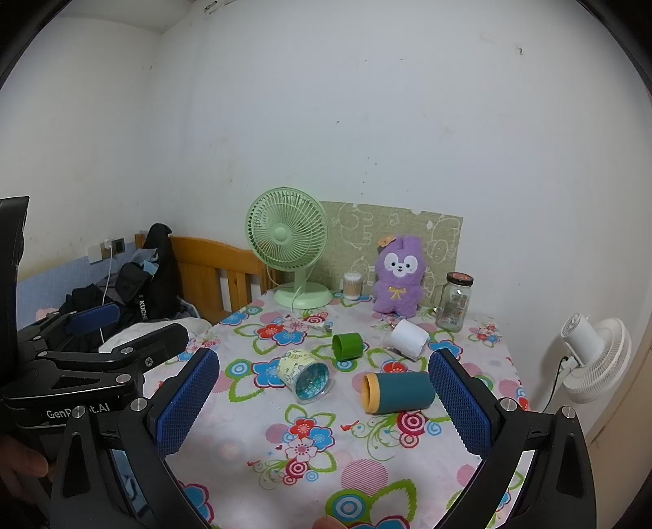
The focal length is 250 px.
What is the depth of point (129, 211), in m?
1.138
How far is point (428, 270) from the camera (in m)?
0.699
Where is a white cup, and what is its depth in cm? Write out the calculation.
Pixel: (407, 337)
Edges: (399, 352), (415, 324)
Size in the image = √((415 - 399)² + (352 - 324)²) = 32 px
Actual size ≈ 6.4 cm
Depth = focal length · actual size / size in the image = 250 · 6.4 / 32 = 50.0 cm
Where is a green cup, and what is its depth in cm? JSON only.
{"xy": [346, 346], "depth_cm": 45.9}
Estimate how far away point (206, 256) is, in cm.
93.8
